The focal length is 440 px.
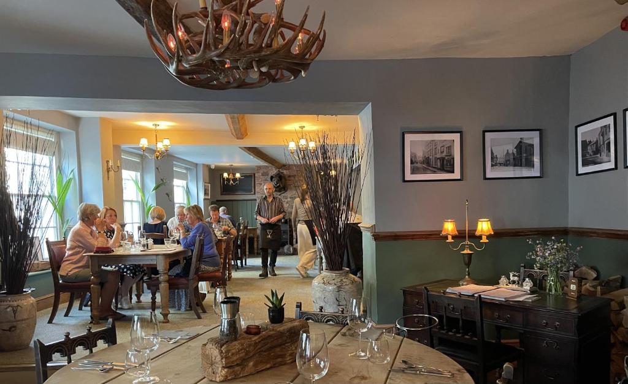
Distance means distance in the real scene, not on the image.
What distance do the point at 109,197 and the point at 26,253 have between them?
311cm

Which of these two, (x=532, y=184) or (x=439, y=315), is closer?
(x=439, y=315)

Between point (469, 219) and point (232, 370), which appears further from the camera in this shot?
point (469, 219)

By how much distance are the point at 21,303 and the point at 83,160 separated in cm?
332

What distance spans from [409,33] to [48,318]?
16.3 ft

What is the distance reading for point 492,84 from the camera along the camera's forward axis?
3.95 metres

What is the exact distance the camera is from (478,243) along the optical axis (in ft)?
12.9

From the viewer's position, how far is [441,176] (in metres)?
3.93

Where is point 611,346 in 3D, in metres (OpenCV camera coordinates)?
(2.07, 1.08, 3.07)

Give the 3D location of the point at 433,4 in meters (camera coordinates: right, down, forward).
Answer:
(0.79, -1.23, 2.89)

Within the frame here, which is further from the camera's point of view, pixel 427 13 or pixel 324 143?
pixel 324 143

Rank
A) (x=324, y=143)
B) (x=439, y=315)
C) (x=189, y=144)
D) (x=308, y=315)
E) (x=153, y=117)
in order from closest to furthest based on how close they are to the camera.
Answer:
(x=308, y=315)
(x=439, y=315)
(x=324, y=143)
(x=153, y=117)
(x=189, y=144)

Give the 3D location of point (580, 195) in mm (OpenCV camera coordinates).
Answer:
(2306, 32, 3816)

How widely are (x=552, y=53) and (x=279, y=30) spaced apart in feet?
10.2

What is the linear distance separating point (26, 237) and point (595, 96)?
4993 millimetres

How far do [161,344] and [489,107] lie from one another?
3327 mm

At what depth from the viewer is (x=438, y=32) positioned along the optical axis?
3.36m

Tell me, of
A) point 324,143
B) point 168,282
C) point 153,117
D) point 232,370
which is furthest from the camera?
point 153,117

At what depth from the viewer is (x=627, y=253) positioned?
321 centimetres

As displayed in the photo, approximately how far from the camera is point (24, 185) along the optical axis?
3.98m

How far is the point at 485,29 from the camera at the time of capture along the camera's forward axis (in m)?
3.33

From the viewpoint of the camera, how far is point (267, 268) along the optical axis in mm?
7844

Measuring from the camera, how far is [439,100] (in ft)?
12.9
